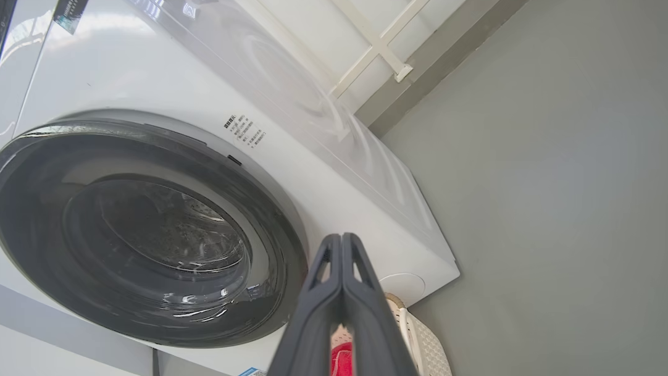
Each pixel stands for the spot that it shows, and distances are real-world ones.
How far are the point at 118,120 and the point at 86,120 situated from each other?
3.9 centimetres

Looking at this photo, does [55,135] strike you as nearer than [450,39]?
Yes

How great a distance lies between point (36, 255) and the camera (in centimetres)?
44.3

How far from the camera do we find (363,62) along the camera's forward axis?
1.066m

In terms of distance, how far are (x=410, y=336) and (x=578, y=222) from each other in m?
0.314

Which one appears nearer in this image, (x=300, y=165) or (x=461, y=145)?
(x=300, y=165)

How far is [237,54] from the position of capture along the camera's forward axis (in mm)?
422

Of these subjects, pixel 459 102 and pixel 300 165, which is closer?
pixel 300 165

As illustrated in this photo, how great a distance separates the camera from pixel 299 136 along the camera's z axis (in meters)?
0.391

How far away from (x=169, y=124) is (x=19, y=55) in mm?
176

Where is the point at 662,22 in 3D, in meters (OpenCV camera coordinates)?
(0.623, -0.316, 0.541)

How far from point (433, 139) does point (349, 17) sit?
0.486 m

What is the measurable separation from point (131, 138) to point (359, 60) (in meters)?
0.894

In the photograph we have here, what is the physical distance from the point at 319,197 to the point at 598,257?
0.398 m

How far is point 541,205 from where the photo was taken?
1.717 ft

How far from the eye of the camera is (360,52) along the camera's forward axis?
1.084m

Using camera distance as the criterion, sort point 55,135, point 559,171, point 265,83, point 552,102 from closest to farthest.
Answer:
point 55,135 → point 265,83 → point 559,171 → point 552,102

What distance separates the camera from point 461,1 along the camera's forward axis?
110.1cm

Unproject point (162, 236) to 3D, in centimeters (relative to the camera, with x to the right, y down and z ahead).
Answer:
(-31.5, 9.1, 54.9)

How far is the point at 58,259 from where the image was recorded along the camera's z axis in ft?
1.515

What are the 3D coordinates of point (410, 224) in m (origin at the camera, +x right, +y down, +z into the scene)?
(0.128, 0.061, 0.500)

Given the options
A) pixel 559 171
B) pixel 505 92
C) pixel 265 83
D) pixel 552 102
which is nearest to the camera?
pixel 265 83

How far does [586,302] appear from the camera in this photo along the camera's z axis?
38.8 cm
